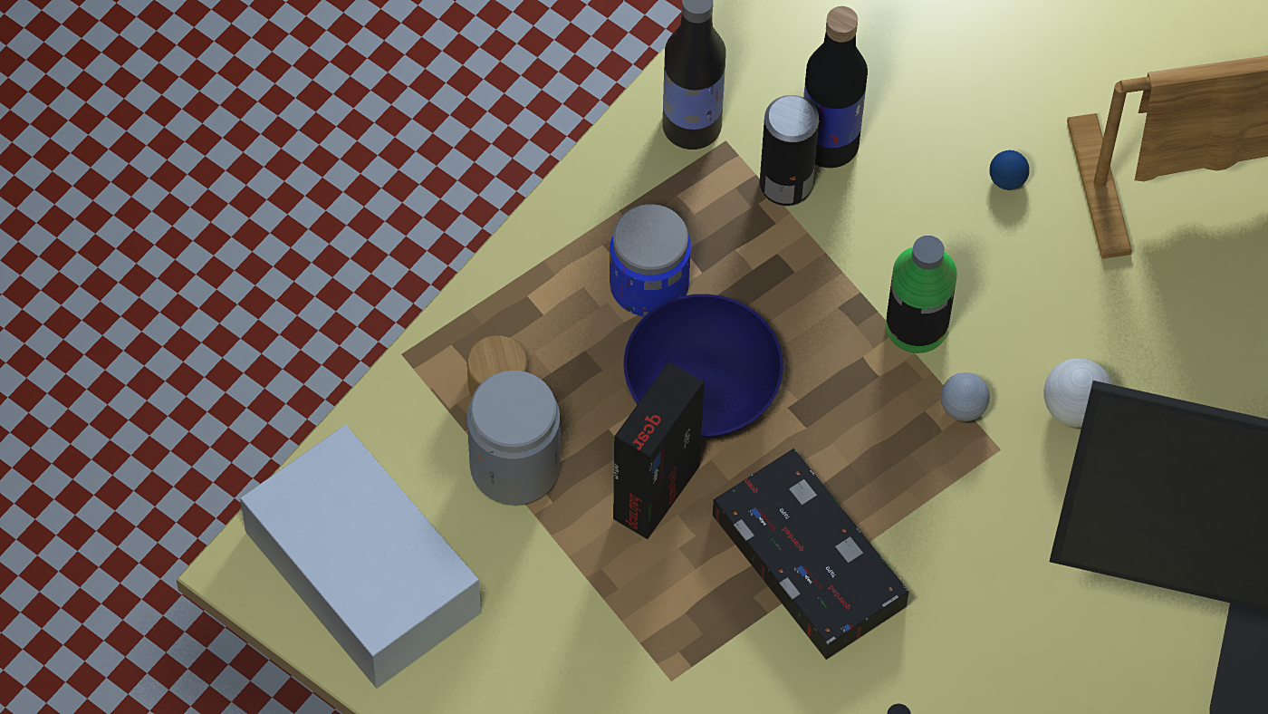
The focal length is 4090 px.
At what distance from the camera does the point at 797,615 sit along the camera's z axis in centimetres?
384.7

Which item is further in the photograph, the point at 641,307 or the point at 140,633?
the point at 140,633

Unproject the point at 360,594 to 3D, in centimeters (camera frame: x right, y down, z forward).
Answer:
(-25.4, 22.0, 378.5)

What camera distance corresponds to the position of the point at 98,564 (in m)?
4.62

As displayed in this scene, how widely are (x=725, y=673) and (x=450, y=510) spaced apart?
0.31 meters

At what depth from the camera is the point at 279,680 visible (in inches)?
179.55

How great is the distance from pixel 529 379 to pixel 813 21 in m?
0.57

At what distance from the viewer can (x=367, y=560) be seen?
12.473 ft

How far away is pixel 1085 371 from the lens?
3.91 m

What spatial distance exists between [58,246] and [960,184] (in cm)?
124.1

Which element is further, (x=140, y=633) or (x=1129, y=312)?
(x=140, y=633)

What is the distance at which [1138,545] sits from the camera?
12.098 ft

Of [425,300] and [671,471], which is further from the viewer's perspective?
[425,300]

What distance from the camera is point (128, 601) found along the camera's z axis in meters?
4.60

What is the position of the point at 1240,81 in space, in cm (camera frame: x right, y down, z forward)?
(58.1, -26.4, 392.0)

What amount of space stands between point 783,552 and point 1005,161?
1.582 ft

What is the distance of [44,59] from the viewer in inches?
194.09
